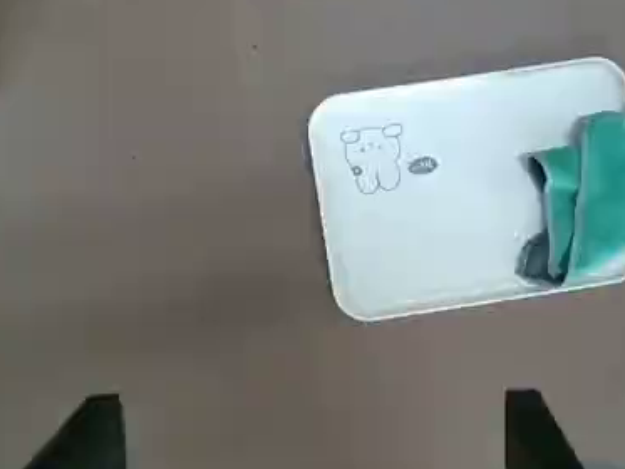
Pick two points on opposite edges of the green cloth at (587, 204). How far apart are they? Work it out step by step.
Physical size ~ 11.3 cm
Edge pixels: (548, 150), (621, 250)
Apparent size = sqrt((621 - 548)**2 + (250 - 150)**2) = 124 px
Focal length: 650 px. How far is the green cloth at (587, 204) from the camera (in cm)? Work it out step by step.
Distance = focal length * physical size / apparent size = 650 * 11.3 / 124 = 59.2 cm
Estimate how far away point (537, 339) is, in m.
0.65
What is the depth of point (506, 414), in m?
0.14
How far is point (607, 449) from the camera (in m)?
0.66
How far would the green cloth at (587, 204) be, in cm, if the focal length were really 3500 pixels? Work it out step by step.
Distance = focal length * physical size / apparent size = 3500 * 11.3 / 124 = 319.0 cm
